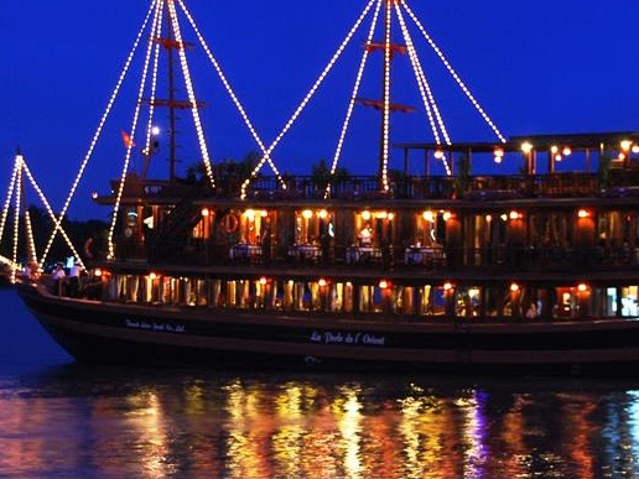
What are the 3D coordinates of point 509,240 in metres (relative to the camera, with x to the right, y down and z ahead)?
(5.41, 0.04, 39.92)

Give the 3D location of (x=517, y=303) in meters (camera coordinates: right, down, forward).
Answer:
(5.58, 1.82, 39.57)

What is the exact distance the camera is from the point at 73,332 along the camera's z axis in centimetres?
4478

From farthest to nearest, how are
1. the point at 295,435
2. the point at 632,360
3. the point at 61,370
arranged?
the point at 61,370, the point at 632,360, the point at 295,435

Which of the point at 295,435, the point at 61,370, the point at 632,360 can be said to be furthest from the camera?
the point at 61,370

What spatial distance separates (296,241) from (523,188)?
7.25 m

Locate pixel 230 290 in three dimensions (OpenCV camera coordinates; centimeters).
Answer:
(-266, 153, 4275)

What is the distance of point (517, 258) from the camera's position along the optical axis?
130 ft

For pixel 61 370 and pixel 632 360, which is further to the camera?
pixel 61 370

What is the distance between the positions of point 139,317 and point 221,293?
8.46 feet

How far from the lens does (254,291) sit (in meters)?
42.5

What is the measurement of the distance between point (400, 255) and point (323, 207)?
3003 mm

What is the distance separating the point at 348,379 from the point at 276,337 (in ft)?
8.02

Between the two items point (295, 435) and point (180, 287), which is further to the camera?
point (180, 287)

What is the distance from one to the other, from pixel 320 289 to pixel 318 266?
2.18 feet

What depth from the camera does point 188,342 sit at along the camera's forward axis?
42.3m

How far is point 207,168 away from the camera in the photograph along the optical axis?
45.0 meters

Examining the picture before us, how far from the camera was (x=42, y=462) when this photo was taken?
1124 inches

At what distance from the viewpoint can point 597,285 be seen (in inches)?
1505

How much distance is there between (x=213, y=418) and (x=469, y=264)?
10107 millimetres

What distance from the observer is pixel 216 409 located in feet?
115

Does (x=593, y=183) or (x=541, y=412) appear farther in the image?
(x=593, y=183)

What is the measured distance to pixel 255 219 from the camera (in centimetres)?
4382
